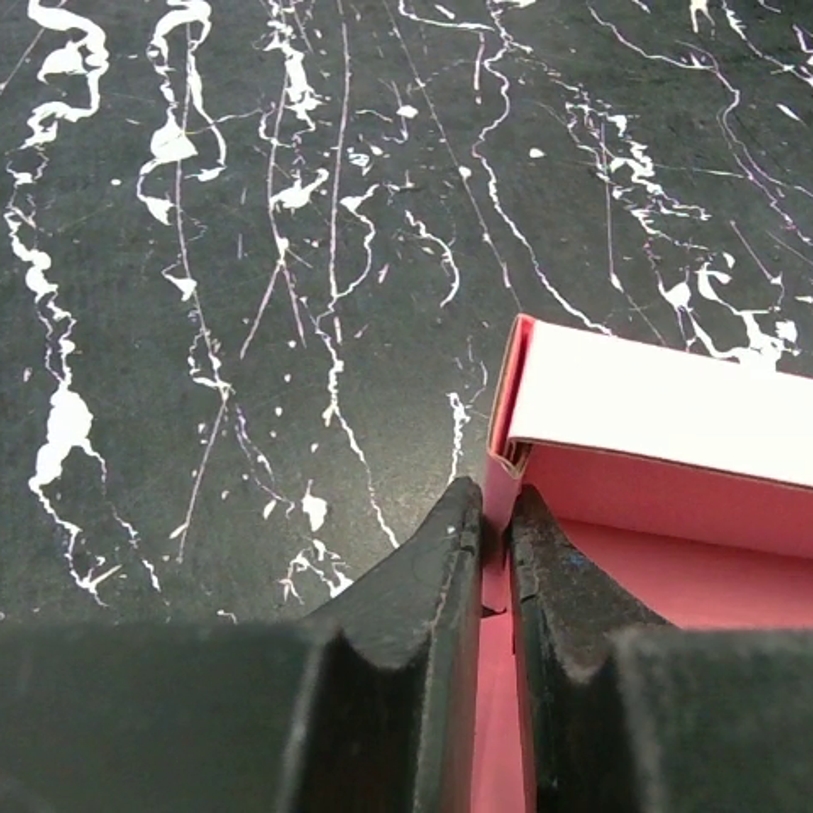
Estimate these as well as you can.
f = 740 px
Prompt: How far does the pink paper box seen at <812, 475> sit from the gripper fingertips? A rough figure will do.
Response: roughly 3in

